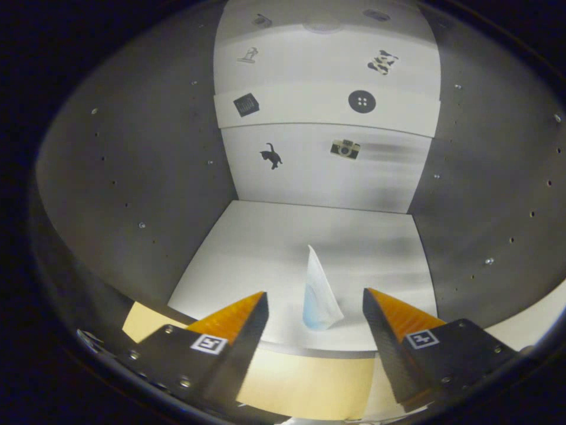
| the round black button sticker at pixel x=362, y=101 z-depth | 21.0 centimetres |
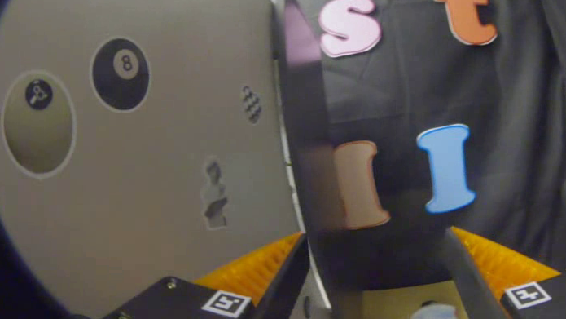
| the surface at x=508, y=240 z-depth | 54.4 centimetres |
